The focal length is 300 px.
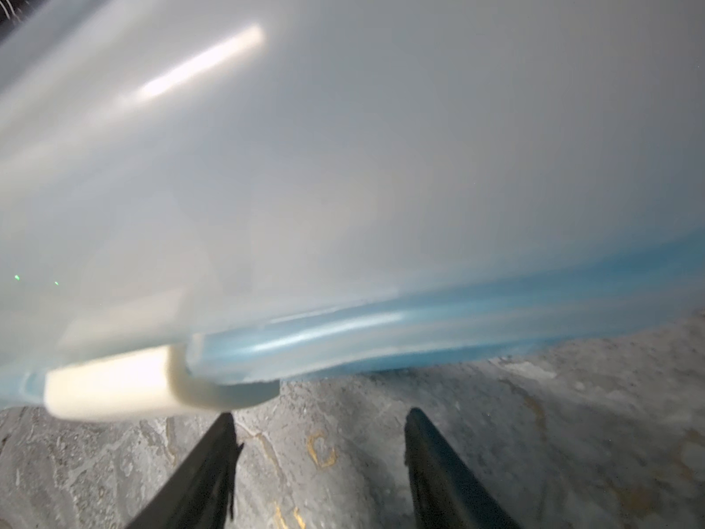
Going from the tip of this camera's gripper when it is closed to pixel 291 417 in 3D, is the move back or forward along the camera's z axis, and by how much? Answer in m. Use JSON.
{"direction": "forward", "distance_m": 0.040}

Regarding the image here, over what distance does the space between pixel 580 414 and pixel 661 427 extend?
0.75 inches

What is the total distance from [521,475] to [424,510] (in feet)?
0.135

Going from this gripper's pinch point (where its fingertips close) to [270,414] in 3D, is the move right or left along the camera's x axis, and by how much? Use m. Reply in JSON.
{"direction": "left", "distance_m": 0.030}

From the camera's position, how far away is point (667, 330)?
11.0cm

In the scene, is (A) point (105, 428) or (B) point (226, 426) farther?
(A) point (105, 428)

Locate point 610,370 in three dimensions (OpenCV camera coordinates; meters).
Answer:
(0.086, 0.033, 0.110)

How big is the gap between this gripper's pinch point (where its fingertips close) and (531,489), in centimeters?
6.9

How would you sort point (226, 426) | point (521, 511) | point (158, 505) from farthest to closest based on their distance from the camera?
point (521, 511)
point (226, 426)
point (158, 505)

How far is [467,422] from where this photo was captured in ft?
0.379

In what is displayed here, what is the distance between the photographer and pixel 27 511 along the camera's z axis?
0.165 metres

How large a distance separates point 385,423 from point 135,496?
138mm

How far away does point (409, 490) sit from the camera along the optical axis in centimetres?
11.2

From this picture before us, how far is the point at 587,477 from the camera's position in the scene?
10.0cm

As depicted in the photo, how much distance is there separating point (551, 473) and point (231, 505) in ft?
0.407

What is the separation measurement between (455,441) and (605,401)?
49mm

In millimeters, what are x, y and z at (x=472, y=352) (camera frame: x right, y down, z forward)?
(46, 32, 123)

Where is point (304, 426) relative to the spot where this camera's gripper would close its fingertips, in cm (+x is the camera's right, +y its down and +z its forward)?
(-1.3, 1.8, 3.6)

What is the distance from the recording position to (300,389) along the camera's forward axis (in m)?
0.139

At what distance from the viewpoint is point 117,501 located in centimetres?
14.7

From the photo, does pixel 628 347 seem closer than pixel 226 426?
No

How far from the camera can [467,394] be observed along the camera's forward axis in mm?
119

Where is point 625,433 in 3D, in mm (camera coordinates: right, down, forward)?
(84, 49, 102)

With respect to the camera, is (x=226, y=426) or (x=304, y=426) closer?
(x=226, y=426)

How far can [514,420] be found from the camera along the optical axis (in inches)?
4.40

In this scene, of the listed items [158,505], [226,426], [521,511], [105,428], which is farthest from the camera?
[105,428]

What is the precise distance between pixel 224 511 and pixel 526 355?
0.113 metres
